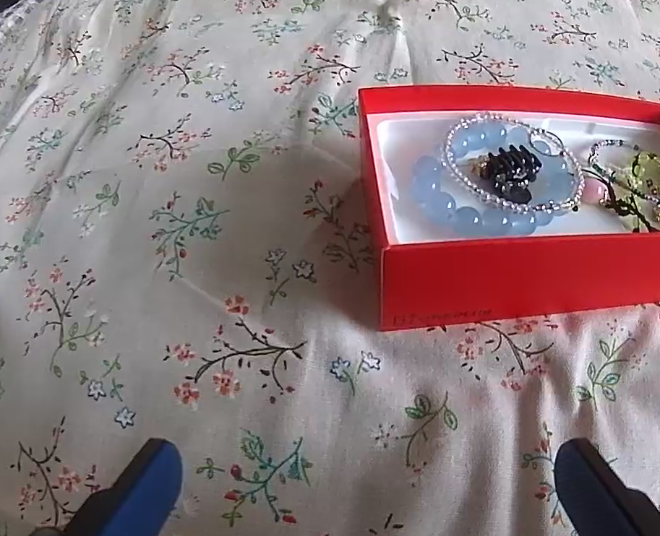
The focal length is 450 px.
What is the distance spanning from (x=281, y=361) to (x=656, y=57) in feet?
1.289

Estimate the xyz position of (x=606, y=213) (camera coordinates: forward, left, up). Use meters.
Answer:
(0.166, -0.119, 0.027)

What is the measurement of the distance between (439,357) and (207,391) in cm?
9.6

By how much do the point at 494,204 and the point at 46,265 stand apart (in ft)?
0.779

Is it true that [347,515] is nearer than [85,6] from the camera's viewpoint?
Yes

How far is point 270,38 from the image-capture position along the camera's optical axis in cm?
30.5

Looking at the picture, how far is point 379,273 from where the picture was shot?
0.495ft

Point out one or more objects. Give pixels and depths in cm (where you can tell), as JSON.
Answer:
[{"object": "floral bedspread", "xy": [168, 225], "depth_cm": 22.0}, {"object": "red box", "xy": [558, 283], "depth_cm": 15.7}, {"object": "pale blue bead bracelet", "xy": [442, 196]}]

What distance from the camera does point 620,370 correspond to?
6.35 inches

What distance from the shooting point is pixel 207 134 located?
256mm

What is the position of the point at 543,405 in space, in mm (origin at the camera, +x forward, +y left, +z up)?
(159, -86, -55)

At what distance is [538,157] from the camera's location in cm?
17.5

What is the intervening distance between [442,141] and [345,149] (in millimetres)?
71

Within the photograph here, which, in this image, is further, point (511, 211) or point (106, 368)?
point (106, 368)

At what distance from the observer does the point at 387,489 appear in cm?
14.7

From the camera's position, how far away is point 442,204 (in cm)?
16.5

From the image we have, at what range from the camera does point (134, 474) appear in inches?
3.30
